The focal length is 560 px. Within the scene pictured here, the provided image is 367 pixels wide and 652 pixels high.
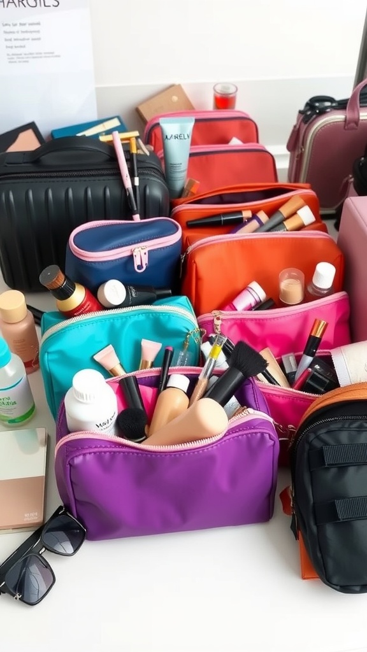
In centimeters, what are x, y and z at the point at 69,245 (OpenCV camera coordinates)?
(-13, -9, 63)

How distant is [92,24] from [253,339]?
0.54m

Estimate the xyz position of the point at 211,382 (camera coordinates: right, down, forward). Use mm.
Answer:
(29, 58, 580)

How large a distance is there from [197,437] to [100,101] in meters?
0.64

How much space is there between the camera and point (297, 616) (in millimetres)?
529

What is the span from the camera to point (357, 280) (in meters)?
0.70

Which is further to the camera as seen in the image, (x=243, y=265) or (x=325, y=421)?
(x=243, y=265)

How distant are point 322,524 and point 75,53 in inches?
27.2

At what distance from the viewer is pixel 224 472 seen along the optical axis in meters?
0.53

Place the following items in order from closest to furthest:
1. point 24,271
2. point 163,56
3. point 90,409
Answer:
point 90,409
point 24,271
point 163,56

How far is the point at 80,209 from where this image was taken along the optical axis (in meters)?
0.70

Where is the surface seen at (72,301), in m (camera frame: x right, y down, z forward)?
(-0.12, -0.03, 0.61)

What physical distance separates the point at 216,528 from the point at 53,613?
18 cm

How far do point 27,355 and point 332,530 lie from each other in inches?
15.4

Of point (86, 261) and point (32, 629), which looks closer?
point (32, 629)

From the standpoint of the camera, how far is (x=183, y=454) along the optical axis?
20.0 inches

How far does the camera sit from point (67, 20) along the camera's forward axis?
2.52ft

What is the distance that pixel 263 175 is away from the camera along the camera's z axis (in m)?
0.85

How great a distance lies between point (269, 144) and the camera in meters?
1.03

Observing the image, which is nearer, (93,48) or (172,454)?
(172,454)

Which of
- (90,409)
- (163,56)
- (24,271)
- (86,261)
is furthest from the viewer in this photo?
(163,56)

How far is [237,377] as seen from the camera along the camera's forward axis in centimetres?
56

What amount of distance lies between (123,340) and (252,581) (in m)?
0.28
